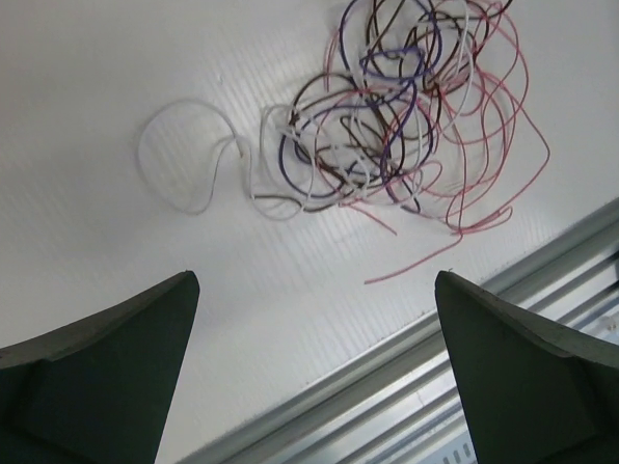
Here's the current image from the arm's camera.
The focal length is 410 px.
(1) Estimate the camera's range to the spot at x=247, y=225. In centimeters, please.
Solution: ~25.2 cm
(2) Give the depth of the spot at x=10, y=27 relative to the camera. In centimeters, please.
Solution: ~19.4 cm
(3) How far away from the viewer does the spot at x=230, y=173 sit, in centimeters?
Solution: ~24.1 cm
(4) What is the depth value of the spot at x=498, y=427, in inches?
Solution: ~3.8 in
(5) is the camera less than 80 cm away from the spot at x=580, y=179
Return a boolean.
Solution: true
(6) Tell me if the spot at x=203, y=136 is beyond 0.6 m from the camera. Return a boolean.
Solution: false
